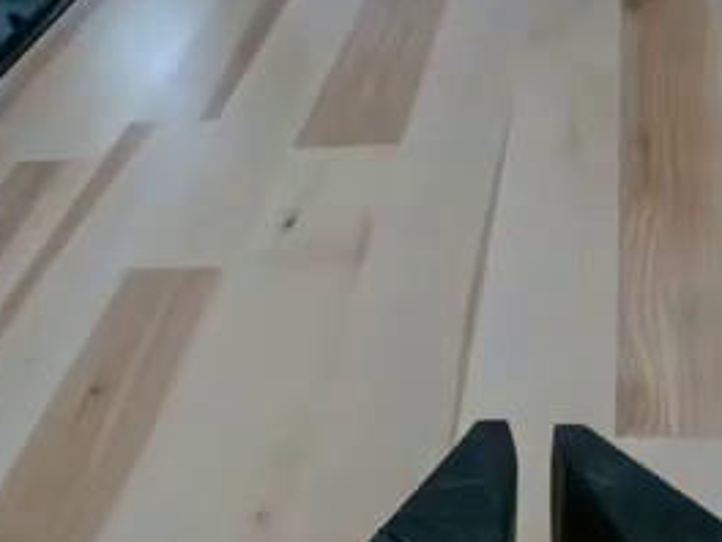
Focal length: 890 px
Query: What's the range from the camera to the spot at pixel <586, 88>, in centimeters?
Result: 37.1 cm.
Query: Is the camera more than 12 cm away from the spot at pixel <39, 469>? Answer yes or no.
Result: Yes.
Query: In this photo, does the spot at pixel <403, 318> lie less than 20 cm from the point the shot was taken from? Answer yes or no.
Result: No.
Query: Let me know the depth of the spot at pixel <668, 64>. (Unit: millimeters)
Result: 373 mm.
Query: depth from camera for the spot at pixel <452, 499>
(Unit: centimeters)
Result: 8.1 cm.
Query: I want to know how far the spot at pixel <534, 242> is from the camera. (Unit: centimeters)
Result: 30.5 cm.
